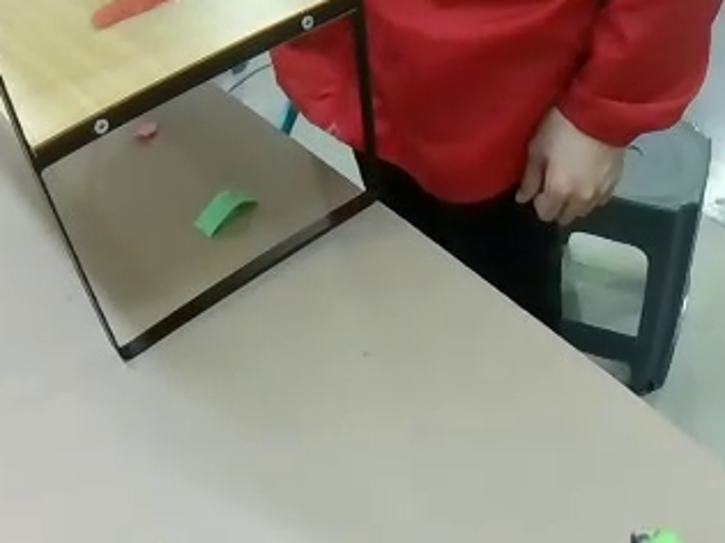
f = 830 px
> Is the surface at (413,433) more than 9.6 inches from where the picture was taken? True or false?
True.
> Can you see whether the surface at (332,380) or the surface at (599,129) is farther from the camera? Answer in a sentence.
Of the surface at (332,380) and the surface at (599,129), the one farther from the camera is the surface at (599,129).
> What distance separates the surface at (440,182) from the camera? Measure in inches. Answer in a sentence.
The surface at (440,182) appears at a camera distance of 29.6 inches.
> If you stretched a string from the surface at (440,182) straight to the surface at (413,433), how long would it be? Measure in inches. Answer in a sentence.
The estimated distance from the surface at (413,433) to the surface at (440,182) is 14.0 inches.
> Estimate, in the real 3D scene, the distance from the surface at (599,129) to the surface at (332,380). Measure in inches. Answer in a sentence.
distance from the surface at (599,129) to the surface at (332,380) is roughly 13.9 inches
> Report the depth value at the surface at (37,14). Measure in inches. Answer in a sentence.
Measured from the camera, the surface at (37,14) is 18.6 inches away.
